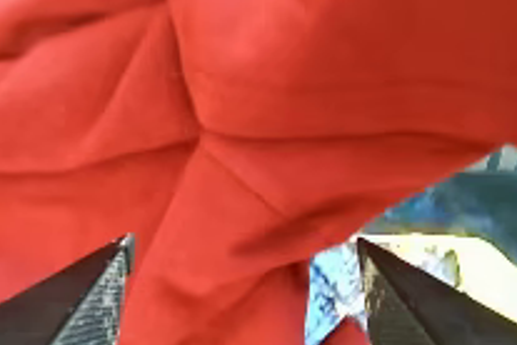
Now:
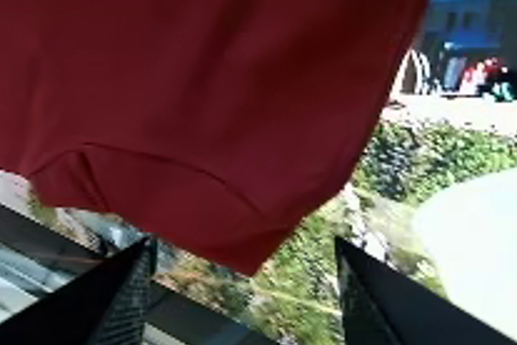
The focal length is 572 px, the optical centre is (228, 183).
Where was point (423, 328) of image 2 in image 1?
on the gripper
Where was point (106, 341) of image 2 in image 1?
on the gripper
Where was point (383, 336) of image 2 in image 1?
on the gripper
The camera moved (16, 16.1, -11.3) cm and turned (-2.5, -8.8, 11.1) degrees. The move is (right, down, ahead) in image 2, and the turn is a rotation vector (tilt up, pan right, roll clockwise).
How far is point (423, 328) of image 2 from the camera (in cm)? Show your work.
Match in image 1: it moves with the camera, so can't triangulate
Depth by eye ≈ 11.0 cm
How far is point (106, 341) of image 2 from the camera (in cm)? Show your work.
Match in image 1: it moves with the camera, so can't triangulate
Depth by eye ≈ 12.5 cm
